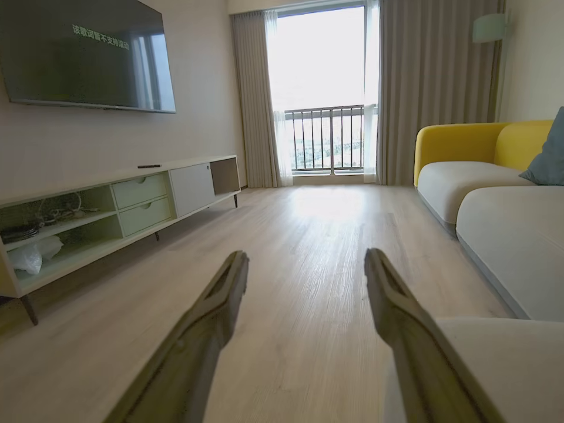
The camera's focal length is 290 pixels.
1. How distant is the spot at column 245, row 239 from the spot at column 36, row 319?
A: 1.69 meters
B: 1.06 meters
B
2. I want to know how far the spot at column 507, row 16 is from the camera.
A: 5.10 meters
B: 2.46 meters
C: 10.58 meters
B
3. For this image, determine the depth of the spot at column 427, row 183.
A: 0.75 meters
B: 2.13 meters
C: 3.59 meters
D: 1.26 meters
B
4. Estimate depth: the spot at column 487, row 60.
A: 1.69 meters
B: 2.72 meters
B
5. Measure how far the spot at column 343, row 29 and the spot at column 507, row 16 are from each other.
A: 5.83 meters
B: 1.57 meters
C: 3.03 meters
B
6. From where this photo was taken, how far away is the spot at column 245, row 239?
A: 3.89 meters
B: 1.91 meters
C: 7.90 meters
D: 16.07 meters
B
7. What's the spatial distance between the spot at column 487, row 60 and the spot at column 219, row 118?
A: 5.76 meters
B: 2.79 meters
C: 11.89 meters
D: 24.56 meters
B
8. Between the spot at column 219, row 118 and the spot at column 36, row 319, which is at greater depth?
A: the spot at column 36, row 319
B: the spot at column 219, row 118
B
